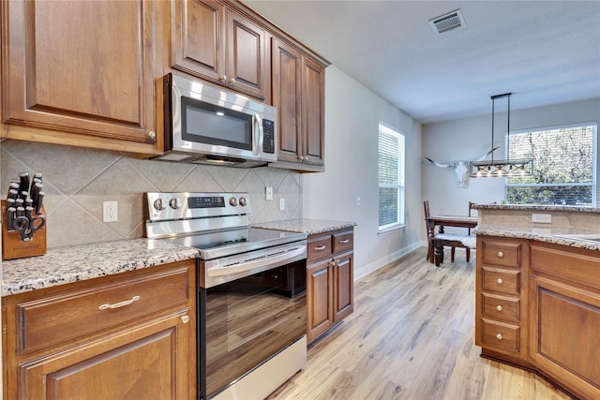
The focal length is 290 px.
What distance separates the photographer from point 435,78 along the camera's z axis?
3.77 metres

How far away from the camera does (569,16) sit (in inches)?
97.3

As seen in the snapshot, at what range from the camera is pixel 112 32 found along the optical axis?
1353 mm

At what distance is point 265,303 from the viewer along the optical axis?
170 cm

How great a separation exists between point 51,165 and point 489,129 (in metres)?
6.35

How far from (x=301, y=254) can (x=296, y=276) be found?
0.49ft

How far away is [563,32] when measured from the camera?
2701mm

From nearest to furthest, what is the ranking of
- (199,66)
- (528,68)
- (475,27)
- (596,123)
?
(199,66)
(475,27)
(528,68)
(596,123)

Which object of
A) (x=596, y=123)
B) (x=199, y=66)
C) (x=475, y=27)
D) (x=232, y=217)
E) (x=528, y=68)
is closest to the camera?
(x=199, y=66)

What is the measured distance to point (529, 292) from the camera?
75.1 inches

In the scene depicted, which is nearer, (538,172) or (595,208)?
(595,208)

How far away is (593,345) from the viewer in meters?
1.57

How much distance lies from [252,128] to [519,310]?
2.15 metres

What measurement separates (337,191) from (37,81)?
2.89m

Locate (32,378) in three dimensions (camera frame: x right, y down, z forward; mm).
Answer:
(-872, 584, 952)

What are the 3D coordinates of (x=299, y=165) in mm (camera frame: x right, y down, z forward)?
(-4, -290, 2441)

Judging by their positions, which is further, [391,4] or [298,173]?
[298,173]

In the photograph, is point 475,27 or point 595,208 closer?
point 595,208

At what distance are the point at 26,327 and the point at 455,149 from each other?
6495 millimetres

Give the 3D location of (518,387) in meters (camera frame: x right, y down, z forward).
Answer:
(1.36, 1.17, 1.82)

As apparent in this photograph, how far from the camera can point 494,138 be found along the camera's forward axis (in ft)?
17.8

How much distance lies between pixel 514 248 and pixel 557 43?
2.37 metres

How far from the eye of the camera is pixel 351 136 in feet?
12.6
